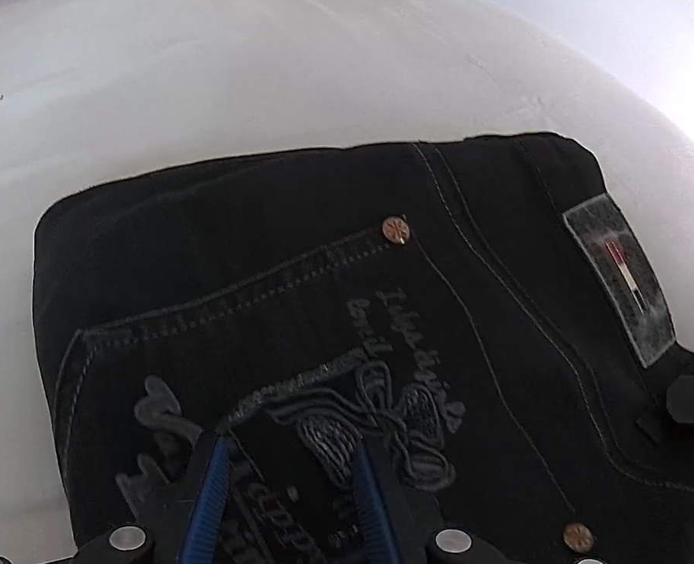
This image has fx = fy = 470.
What is the distance between the camera and the spot at pixel (x=222, y=232)? -> Approx. 7.4 inches.
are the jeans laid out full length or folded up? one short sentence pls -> The jeans are folded up.
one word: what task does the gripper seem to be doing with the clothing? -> Grasping
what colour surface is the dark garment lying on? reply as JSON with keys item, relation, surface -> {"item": "dark garment", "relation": "on", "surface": "white surface"}
Distance of the embroidered back pocket near (x=289, y=418) from camera < 10 inches? -> Yes.
How far is the pants near (x=343, y=333) from me, looking through this camera? -> Approx. 6.6 inches.
i need the depth for the spot at pixel (x=362, y=133) -> Approx. 14.6 inches.
